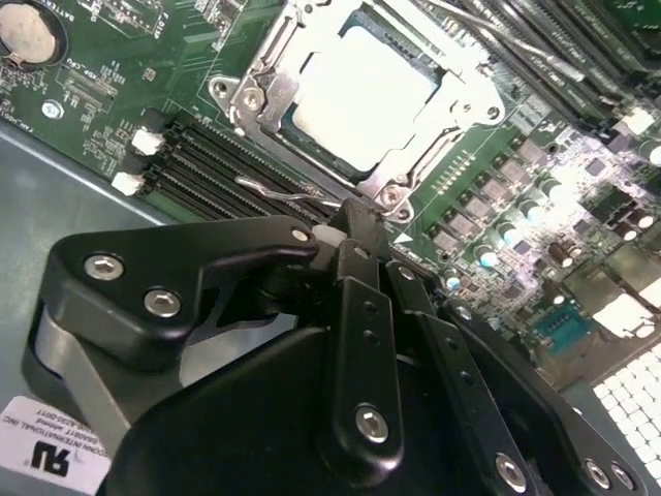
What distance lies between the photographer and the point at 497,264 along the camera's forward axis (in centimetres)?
20.5

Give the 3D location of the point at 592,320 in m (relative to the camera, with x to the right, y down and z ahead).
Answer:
(0.137, 0.039, 0.210)

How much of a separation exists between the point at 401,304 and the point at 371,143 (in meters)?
0.082

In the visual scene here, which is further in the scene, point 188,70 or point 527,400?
point 188,70

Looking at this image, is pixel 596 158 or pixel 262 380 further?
pixel 596 158

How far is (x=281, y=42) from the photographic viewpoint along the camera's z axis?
15.0 centimetres

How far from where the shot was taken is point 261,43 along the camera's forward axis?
0.152 metres

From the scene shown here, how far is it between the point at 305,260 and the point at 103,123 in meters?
0.121

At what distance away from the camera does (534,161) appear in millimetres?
171

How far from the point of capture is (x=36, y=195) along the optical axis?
173 millimetres

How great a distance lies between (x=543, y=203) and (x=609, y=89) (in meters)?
0.052

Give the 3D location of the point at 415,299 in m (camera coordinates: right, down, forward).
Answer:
(0.024, 0.015, 0.114)

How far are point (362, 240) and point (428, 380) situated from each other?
0.191ft

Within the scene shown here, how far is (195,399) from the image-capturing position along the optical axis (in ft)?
0.202

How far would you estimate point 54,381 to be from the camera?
0.249 ft

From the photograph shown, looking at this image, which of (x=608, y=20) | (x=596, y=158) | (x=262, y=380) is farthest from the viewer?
(x=596, y=158)

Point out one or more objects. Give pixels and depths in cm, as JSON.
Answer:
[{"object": "cpu", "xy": [372, 88], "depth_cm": 15.6}]

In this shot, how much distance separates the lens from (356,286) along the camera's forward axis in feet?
0.323
